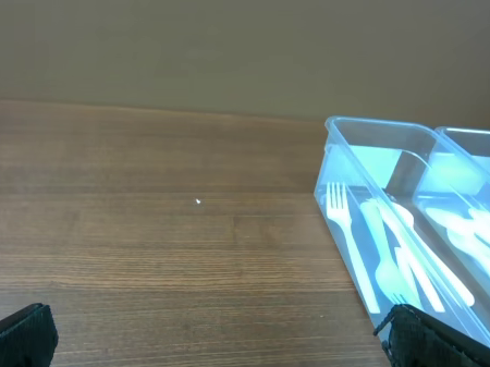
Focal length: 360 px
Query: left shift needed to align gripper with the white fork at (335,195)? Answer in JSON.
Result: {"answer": false}
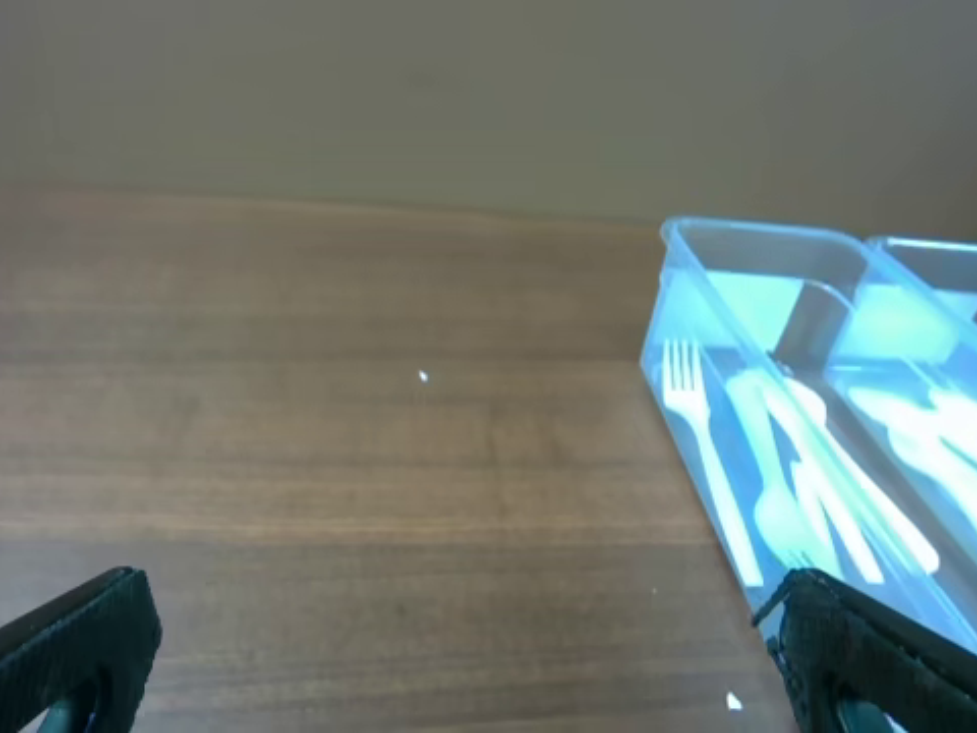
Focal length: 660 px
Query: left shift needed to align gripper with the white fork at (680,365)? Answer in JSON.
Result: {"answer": false}
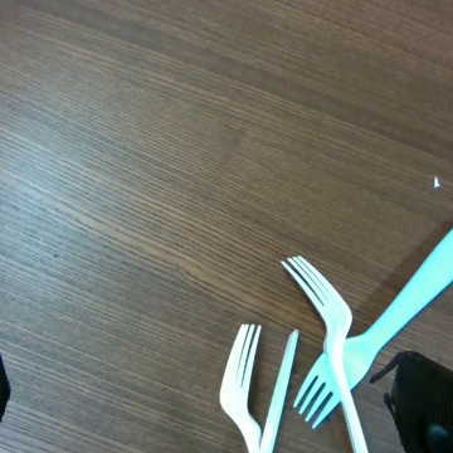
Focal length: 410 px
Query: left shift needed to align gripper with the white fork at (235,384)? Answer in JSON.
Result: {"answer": false}
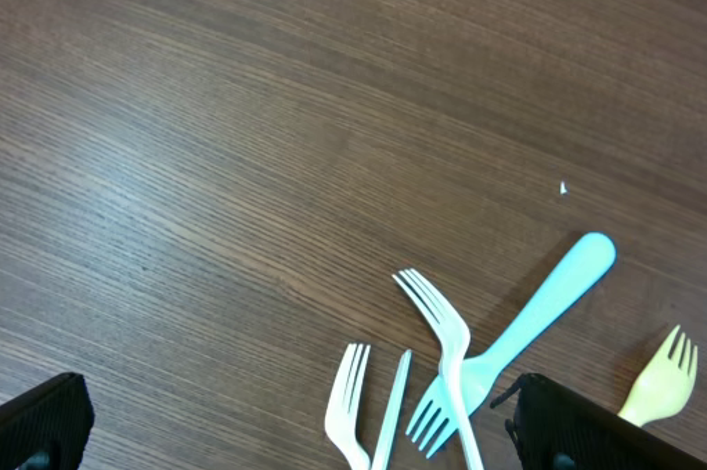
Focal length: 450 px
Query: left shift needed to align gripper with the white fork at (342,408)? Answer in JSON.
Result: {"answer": false}
